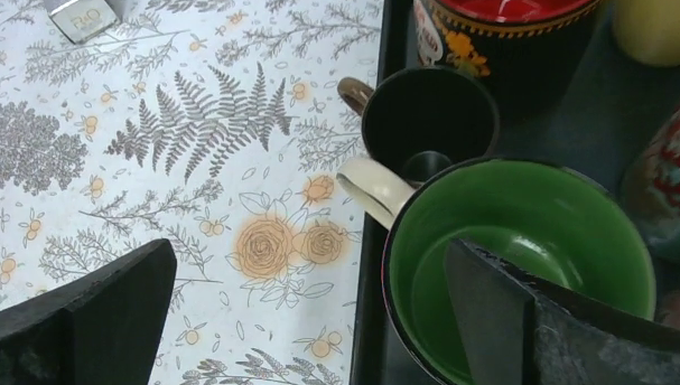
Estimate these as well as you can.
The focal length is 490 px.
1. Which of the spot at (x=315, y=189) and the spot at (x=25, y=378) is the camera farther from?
It's the spot at (x=315, y=189).
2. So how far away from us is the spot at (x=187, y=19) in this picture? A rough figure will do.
Maybe 41 cm.
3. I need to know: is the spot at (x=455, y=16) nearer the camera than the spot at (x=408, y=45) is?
Yes
